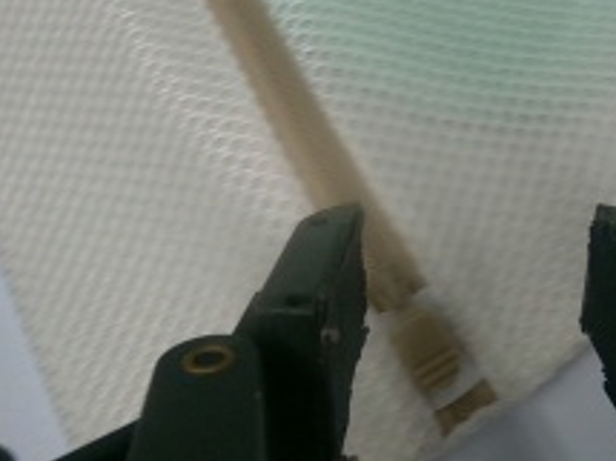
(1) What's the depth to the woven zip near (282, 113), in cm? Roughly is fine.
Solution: 17 centimetres.
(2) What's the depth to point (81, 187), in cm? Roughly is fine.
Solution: 17 centimetres.
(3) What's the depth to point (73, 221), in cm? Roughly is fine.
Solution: 17 centimetres.
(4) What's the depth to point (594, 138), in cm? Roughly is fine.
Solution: 15 centimetres.
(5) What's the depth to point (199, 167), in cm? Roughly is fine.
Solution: 17 centimetres.
